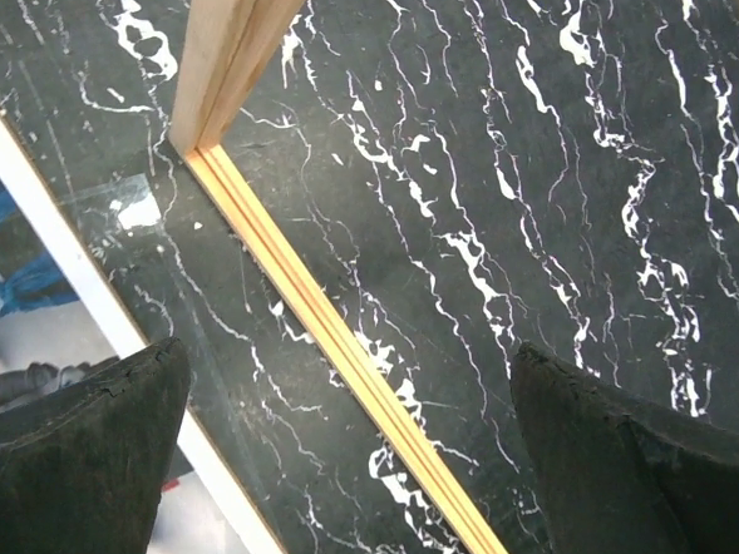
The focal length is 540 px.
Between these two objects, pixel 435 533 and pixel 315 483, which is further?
pixel 435 533

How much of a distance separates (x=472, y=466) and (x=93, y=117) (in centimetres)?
35.5

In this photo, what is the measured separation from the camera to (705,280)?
0.49 metres

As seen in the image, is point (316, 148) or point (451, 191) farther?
point (451, 191)

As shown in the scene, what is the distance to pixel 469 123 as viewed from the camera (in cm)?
40.1

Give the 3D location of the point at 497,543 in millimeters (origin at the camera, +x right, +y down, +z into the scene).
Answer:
(99, 206, 415)

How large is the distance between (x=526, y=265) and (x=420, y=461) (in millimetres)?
170

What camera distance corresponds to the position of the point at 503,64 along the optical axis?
1.339 feet

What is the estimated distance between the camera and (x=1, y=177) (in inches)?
11.55

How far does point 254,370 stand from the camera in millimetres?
353

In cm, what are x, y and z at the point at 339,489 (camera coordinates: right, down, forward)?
(-2.1, 15.0, 37.9)

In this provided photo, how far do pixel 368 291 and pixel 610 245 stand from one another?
0.22m

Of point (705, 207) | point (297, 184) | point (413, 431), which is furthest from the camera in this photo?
point (705, 207)

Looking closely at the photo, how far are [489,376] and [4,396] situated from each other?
12.72 inches

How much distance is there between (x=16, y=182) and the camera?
296mm

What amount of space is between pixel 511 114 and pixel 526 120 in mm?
14

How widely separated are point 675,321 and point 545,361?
42.6cm

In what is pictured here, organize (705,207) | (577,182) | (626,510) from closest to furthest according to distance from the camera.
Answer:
(626,510) → (577,182) → (705,207)

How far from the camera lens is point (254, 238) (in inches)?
13.65

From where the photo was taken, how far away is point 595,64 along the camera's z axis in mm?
438

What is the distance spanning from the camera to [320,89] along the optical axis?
36.0 centimetres

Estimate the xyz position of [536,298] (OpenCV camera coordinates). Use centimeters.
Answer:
(13.1, 1.7, 42.9)

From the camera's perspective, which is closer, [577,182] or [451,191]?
[451,191]
